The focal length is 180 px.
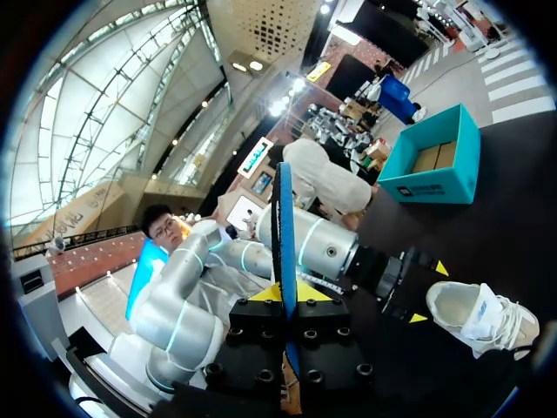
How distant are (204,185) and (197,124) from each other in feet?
8.861

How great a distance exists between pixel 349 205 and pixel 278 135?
5.892 m

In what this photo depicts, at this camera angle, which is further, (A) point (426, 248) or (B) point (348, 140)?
(B) point (348, 140)

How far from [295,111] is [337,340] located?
6.890m

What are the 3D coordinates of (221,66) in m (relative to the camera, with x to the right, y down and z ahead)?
(-2.229, -4.749, 4.151)

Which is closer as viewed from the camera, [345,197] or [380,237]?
[380,237]

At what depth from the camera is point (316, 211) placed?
298.1 cm

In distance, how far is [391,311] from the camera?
0.256 meters

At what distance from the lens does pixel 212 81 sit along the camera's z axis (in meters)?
4.361

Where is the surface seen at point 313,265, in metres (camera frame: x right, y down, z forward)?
(0.039, 0.087, 0.304)

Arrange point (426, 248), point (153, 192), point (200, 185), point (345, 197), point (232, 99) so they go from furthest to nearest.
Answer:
point (200, 185) > point (232, 99) > point (153, 192) > point (345, 197) > point (426, 248)

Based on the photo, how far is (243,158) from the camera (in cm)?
690.2

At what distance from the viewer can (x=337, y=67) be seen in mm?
4677

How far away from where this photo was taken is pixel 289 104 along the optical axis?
5.784m

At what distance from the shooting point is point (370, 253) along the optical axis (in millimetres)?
279

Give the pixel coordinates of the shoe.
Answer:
[479,316]

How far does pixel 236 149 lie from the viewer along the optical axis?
22.900 feet

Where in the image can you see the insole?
(285,236)

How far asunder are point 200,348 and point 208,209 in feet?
25.512
